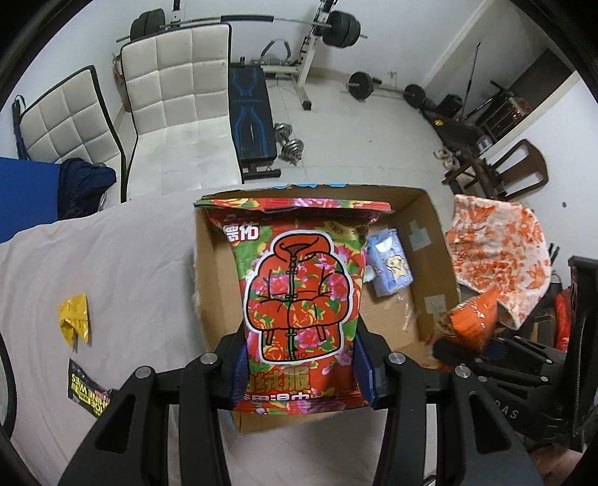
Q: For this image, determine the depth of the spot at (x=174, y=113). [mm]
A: about 657 millimetres
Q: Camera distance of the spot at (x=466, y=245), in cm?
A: about 73.0 centimetres
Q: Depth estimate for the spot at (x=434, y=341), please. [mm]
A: about 163 millimetres
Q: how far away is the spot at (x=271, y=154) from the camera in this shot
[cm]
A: about 117.1 centimetres
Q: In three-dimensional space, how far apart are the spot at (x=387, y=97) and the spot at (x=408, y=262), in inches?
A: about 92.5 inches
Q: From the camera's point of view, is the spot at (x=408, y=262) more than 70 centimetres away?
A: no
